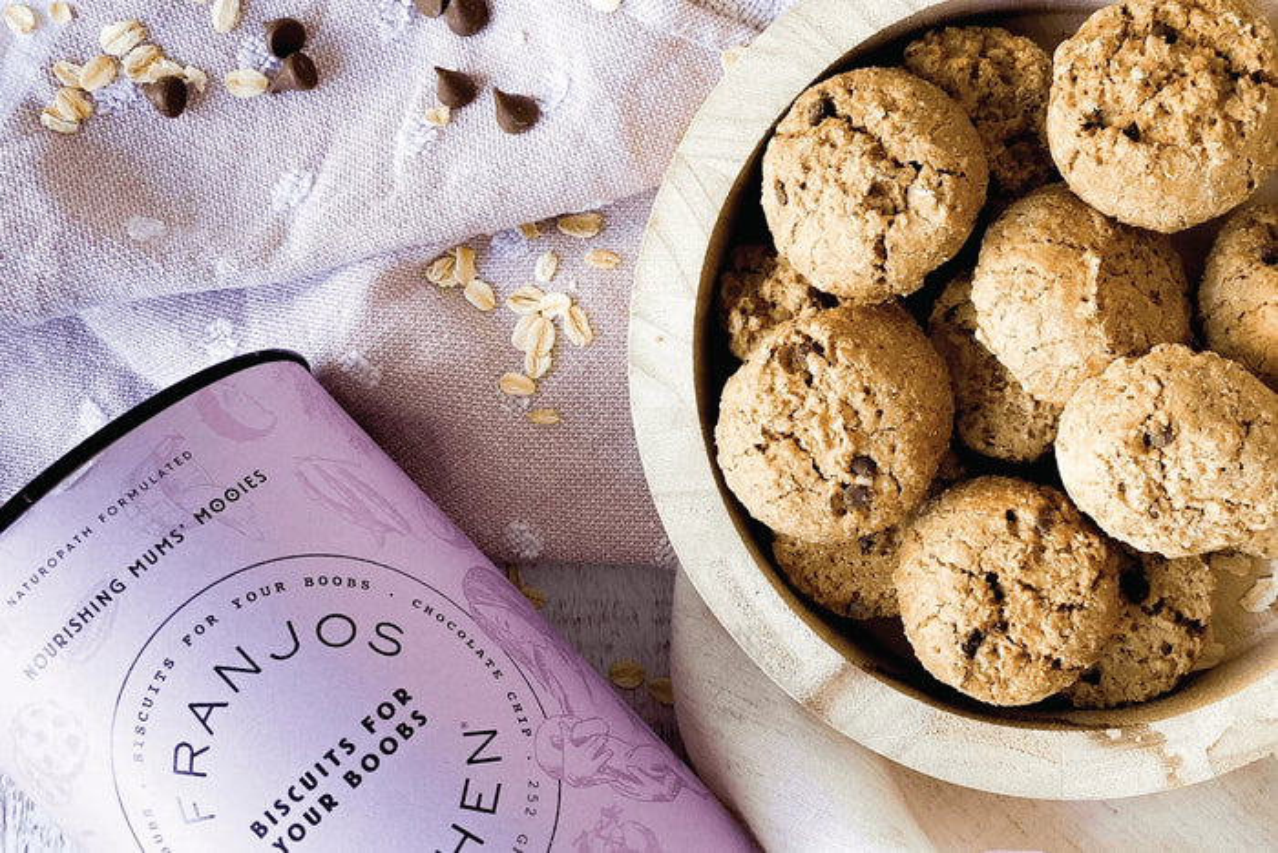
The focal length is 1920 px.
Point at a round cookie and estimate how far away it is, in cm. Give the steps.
Position in the image: (835, 422)
Opposite edges: (751, 514), (922, 333)
Size in the image = √((922 − 751)² + (514 − 333)²) = 249 px
True size ≈ 4.3 cm
Depth = focal length × true size / size in the image = 1920 × 4.3 / 249 = 33.2 cm
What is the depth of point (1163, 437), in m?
0.314
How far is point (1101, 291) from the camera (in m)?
0.326
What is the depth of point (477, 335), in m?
0.420
